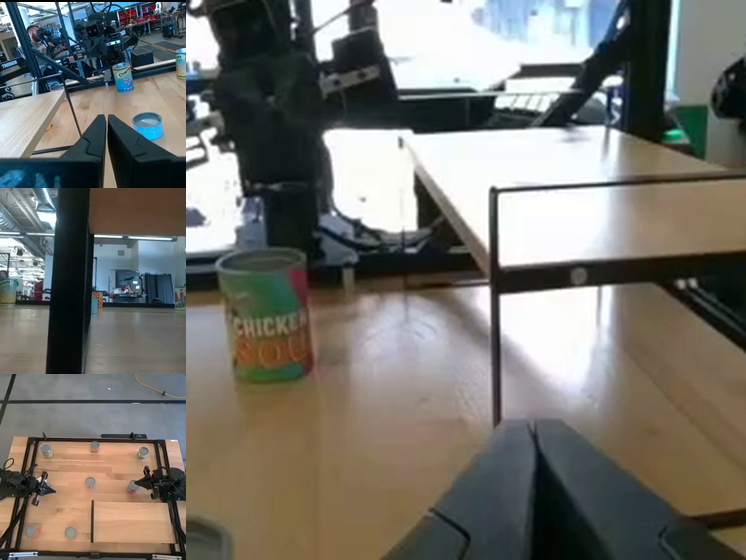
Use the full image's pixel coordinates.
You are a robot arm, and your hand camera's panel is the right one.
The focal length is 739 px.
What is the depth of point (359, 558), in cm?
36.0
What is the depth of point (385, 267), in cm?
76.6
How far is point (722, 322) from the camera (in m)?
0.61
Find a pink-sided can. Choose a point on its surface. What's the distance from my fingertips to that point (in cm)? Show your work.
Where the fingertips would meet: pixel (528, 452), depth ≈ 11.0 cm
Pink-sided can: pixel (266, 315), depth ≈ 52.6 cm
Ahead = object depth − fingertip depth = 52.6 − 11.0 = 41.6 cm
Right of the fingertips ≈ -14.8 cm
Down from the fingertips ≈ -2.5 cm
Total distance = √(ahead² + right² + down²) = √(41.6² + (-14.8)² + (-2.5)²) = 44.2 cm
